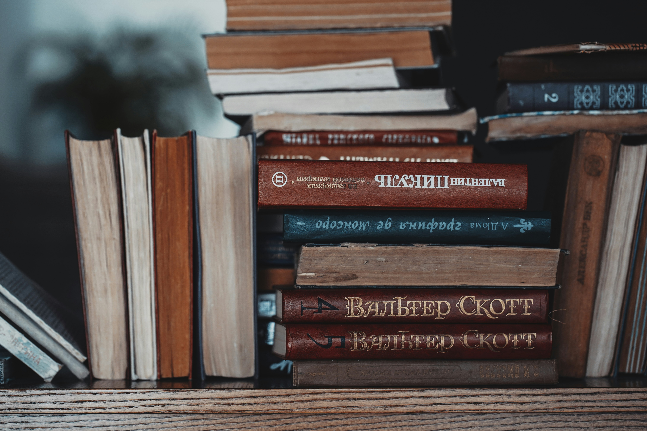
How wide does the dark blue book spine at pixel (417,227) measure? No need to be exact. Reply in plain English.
A grasp on the dark blue book spine at pixel (417,227) requires a jaw opening of about 1 inch.
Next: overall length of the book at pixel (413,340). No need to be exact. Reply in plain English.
Along its longest axis, the book at pixel (413,340) measures 8 inches.
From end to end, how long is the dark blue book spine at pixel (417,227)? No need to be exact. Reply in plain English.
In real life, the dark blue book spine at pixel (417,227) is about 8 inches long.
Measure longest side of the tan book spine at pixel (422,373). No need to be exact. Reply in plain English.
The longest visible dimension of the tan book spine at pixel (422,373) is 8 inches.
